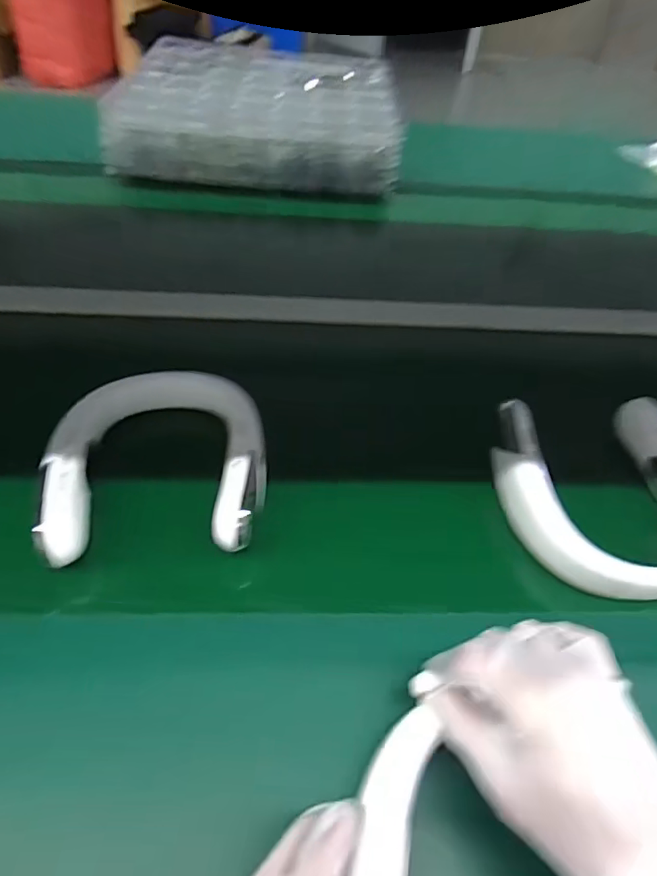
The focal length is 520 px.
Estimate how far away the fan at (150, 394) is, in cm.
47.5
